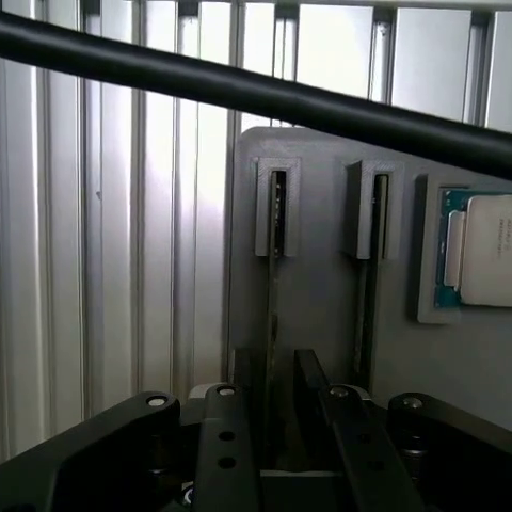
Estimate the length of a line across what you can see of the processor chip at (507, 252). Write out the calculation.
Physical size ≈ 4.2 cm
Opposite edges: (505, 307), (510, 195)
Size in pixels = √((510 − 505)² + (307 − 195)²) = 112 px
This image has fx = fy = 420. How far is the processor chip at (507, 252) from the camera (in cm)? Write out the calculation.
Depth = focal length × physical size / size in pixels = 420 × 4.2 / 112 = 15.8 cm
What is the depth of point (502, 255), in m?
0.16
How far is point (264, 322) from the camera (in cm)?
17.5
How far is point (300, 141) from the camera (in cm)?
16.5
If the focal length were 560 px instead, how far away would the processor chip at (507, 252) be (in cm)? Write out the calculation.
Depth = focal length × physical size / size in pixels = 560 × 4.2 / 112 = 21.0 cm
